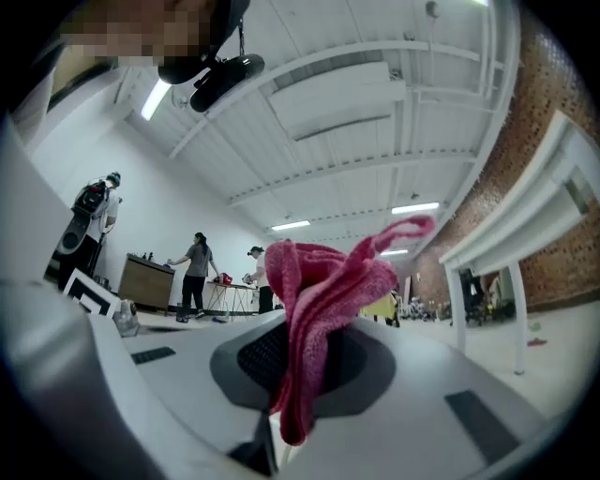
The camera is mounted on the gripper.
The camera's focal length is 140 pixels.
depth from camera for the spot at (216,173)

About 268.2 centimetres.

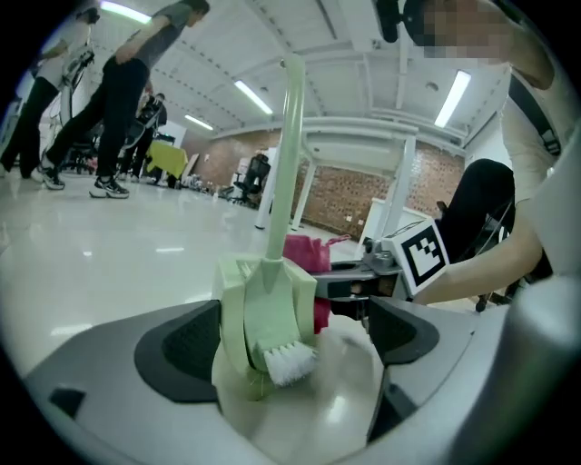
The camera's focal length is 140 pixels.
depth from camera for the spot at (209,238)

About 46.4 centimetres.

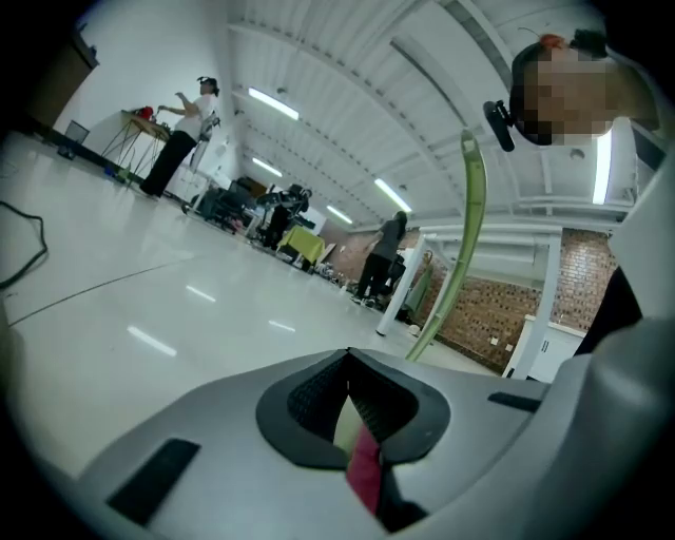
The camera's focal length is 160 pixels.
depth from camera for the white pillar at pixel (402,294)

About 94.8 centimetres.

